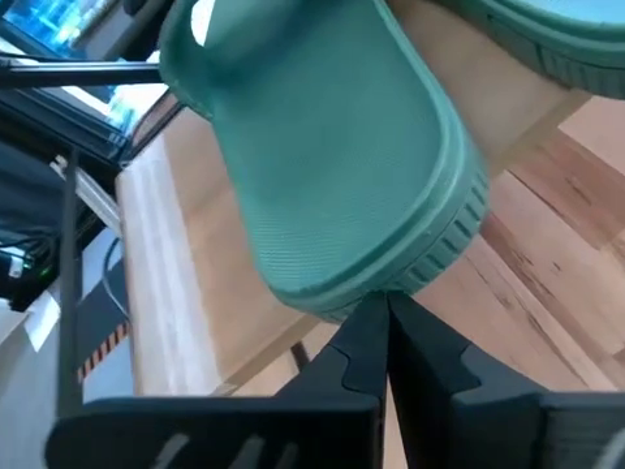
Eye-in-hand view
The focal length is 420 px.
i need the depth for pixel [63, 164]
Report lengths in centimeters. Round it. Around 56 centimetres.
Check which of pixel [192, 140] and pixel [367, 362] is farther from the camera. I'd go with pixel [192, 140].
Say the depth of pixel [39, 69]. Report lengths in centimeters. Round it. Roughly 49 centimetres.
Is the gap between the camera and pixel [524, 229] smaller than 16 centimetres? No.
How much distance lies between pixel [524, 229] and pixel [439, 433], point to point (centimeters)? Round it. I get 24 centimetres.
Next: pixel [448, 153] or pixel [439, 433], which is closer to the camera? Pixel [439, 433] is closer.
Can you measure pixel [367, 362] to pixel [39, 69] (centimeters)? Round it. I'd say 56 centimetres.
